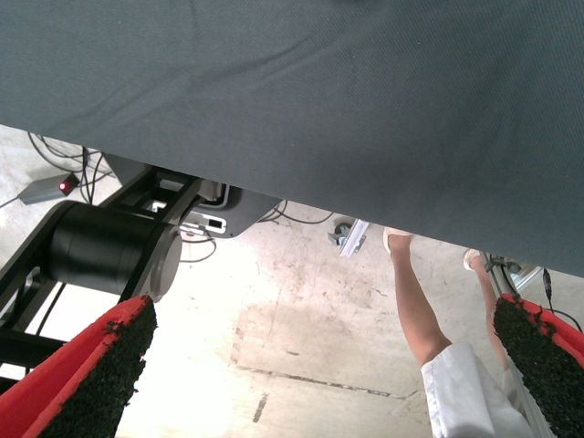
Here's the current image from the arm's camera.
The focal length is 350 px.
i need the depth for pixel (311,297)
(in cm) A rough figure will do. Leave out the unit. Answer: 188
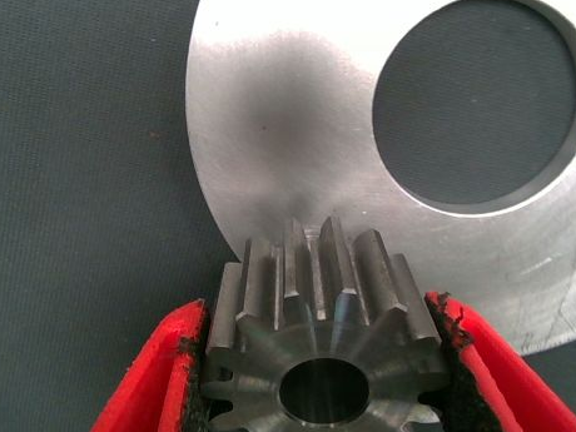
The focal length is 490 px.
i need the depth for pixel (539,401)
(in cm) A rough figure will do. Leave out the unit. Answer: 7
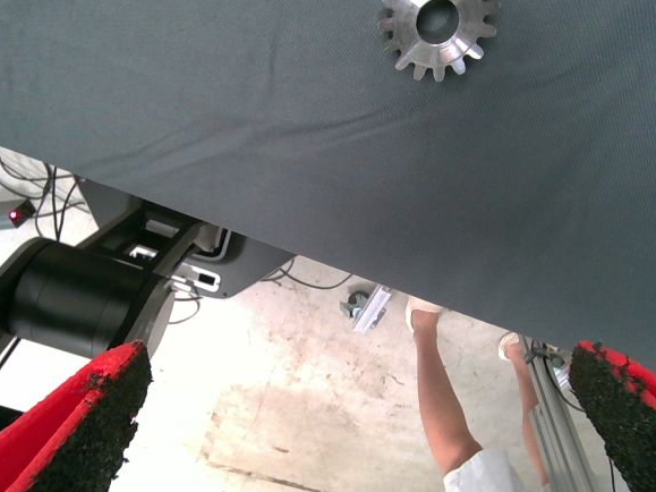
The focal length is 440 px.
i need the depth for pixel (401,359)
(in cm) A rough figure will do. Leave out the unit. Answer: 174
